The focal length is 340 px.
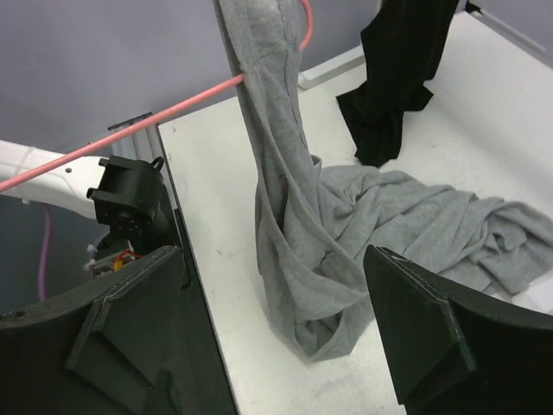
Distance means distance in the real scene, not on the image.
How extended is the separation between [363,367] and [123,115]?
1.990ft

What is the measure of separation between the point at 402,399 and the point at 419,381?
0.063ft

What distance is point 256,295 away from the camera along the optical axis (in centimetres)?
45.4

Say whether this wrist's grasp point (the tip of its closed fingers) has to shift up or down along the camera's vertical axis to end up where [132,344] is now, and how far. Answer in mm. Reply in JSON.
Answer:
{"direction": "down", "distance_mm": 22}

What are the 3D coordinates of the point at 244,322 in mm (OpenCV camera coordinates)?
(-38, 150, 436)

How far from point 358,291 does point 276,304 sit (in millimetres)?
99

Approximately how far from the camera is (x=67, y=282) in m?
0.503

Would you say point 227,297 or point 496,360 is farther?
point 227,297

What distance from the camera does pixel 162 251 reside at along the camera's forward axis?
13.5 centimetres

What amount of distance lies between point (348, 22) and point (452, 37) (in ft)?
0.713

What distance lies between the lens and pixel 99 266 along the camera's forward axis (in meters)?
0.502

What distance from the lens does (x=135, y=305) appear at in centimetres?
10.2

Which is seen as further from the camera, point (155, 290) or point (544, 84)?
point (544, 84)

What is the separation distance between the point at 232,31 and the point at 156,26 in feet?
1.508

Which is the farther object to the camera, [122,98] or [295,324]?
[122,98]

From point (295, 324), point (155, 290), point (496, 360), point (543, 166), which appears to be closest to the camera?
point (496, 360)

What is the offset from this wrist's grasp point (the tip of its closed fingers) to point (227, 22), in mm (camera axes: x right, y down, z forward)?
(-22, -117, 32)

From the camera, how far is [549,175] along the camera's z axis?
19.36 inches

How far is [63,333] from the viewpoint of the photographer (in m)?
0.068

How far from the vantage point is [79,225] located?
0.560 meters

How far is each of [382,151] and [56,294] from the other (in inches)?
21.24

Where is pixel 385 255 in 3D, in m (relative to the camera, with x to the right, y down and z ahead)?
(0.043, 0.019, 0.131)

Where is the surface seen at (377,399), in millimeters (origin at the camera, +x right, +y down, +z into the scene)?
(113, 213, 371)

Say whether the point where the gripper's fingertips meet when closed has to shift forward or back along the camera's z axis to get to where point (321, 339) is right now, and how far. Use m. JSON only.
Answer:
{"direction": "forward", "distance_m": 0.257}

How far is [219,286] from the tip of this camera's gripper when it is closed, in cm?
34.0

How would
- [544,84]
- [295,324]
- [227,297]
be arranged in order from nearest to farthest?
[295,324] < [227,297] < [544,84]

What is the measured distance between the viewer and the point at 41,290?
496 mm
